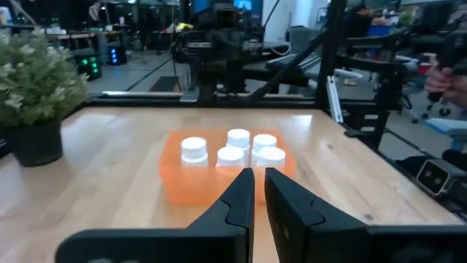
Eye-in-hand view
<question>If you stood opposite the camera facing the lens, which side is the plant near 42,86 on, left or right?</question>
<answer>right</answer>
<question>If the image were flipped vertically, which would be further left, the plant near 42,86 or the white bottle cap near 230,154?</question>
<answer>the plant</answer>
